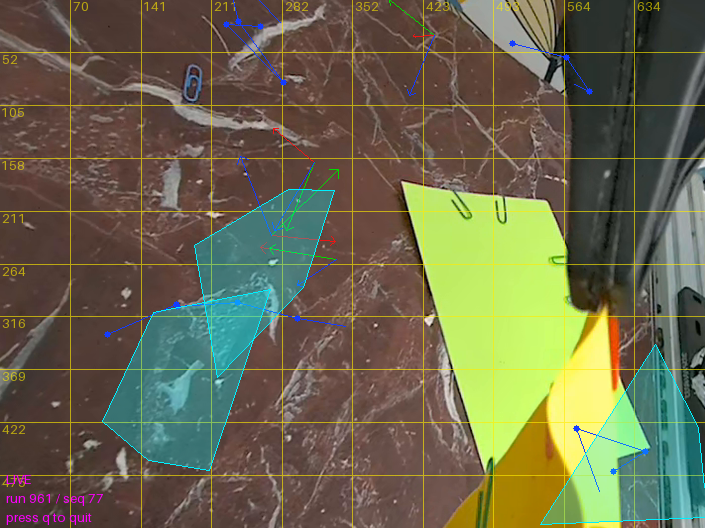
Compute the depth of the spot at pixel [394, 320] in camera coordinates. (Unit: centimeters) 43.6 centimeters
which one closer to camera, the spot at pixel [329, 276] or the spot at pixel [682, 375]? the spot at pixel [329, 276]
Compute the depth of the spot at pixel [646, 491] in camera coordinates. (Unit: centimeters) 44.2 centimeters
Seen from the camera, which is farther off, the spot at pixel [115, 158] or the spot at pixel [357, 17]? the spot at pixel [357, 17]
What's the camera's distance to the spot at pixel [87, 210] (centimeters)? 39.5 centimeters
